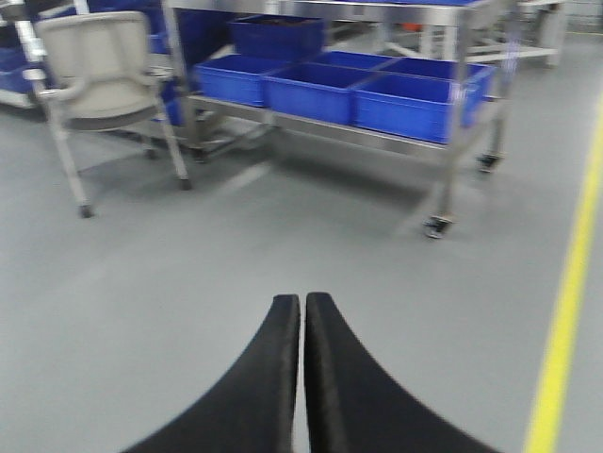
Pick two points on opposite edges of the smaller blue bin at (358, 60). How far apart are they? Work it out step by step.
Actual span ≈ 38.7 cm
Endpoints: (317, 56), (385, 63)
Span in the image = sqrt((385 - 317)^2 + (63 - 56)^2) = 68 px
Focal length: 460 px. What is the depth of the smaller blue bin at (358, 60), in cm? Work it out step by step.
Depth = focal length * actual span / span in the image = 460 * 38.7 / 68 = 261.8 cm
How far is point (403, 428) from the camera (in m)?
0.064
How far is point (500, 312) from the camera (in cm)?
154.8
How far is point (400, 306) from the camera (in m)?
1.583
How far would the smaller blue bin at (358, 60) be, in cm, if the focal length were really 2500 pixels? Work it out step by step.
Depth = focal length * actual span / span in the image = 2500 * 38.7 / 68 = 1422.8 cm
